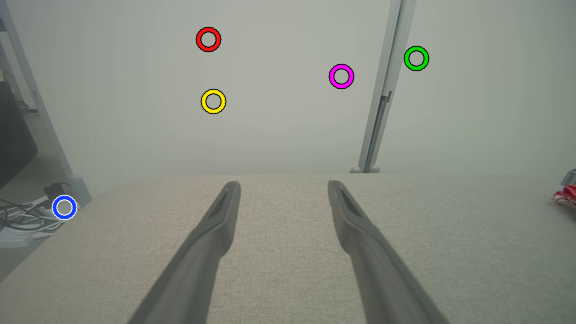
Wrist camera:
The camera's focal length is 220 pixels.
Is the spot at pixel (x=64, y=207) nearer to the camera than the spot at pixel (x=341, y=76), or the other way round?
That would be the spot at pixel (x=341, y=76).
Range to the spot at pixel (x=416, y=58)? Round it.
0.66 metres.
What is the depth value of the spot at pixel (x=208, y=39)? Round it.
About 0.58 metres from the camera.
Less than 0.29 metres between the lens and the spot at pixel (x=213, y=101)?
Nope
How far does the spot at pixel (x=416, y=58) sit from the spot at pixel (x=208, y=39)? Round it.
0.61 metres
